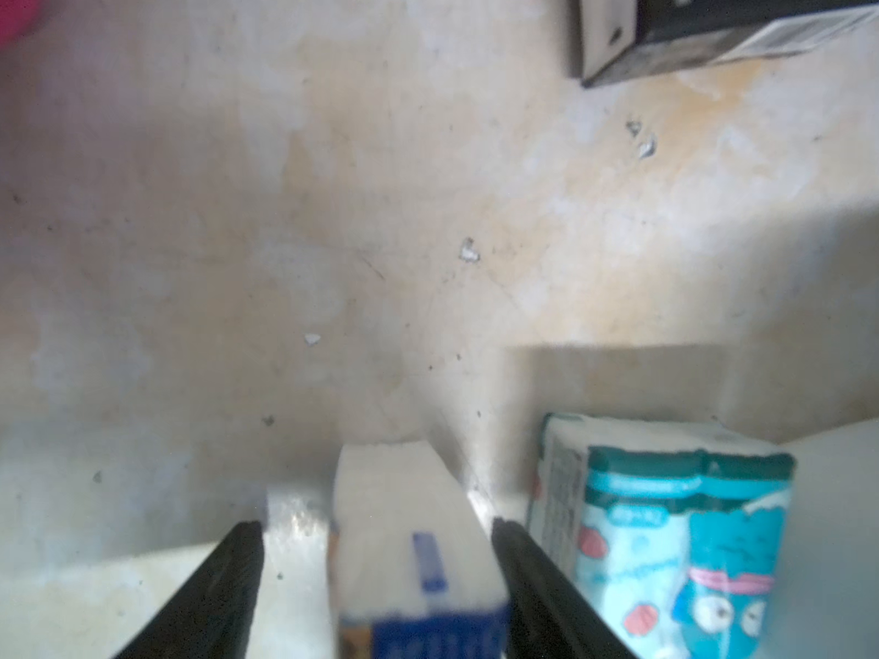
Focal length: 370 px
Measure how far the storage box at x=640, y=37 sits above or below the gripper's centerline in the wrist view. (in centimeters)
up by 10.4 centimeters

From the fingertips, how far forward (along the gripper axis) is the storage box at x=640, y=37? (in centimeters)
2.7 centimeters

I need to line up with the storage box at x=640, y=37. How far sideways? (in centimeters)
right by 5.0 centimeters

